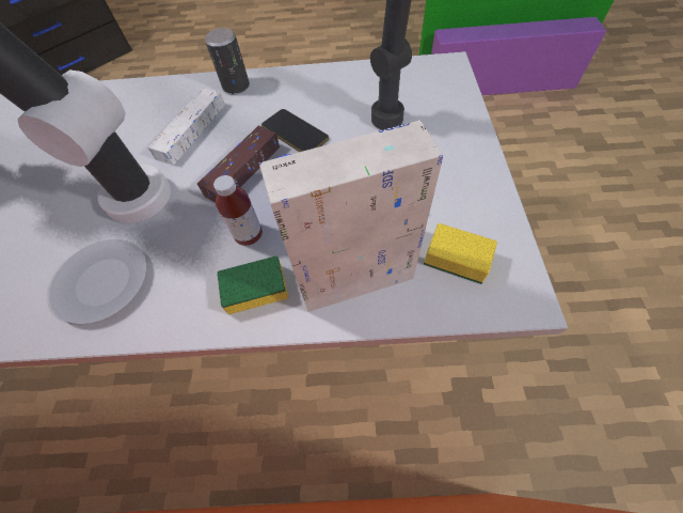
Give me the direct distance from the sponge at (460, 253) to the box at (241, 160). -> 0.439 meters
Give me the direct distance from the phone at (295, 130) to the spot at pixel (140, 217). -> 0.353 meters
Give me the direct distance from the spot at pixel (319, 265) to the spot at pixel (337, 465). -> 0.772 meters
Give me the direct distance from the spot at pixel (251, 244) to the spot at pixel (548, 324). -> 0.499 meters
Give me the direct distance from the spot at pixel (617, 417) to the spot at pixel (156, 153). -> 1.352 meters
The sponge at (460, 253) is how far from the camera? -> 0.584 meters
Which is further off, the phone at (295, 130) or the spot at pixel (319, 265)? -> the phone at (295, 130)
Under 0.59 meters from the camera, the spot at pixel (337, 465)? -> no
